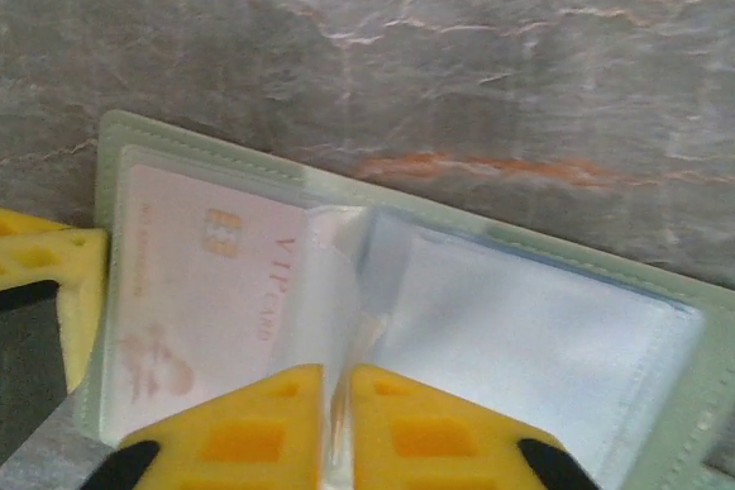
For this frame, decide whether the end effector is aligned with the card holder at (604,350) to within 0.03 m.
no

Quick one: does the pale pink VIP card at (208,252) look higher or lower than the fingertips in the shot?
higher

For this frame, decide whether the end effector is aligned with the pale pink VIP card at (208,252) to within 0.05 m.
yes

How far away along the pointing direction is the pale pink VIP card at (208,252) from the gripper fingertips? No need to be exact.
roughly 4 cm

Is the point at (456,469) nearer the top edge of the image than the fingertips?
no

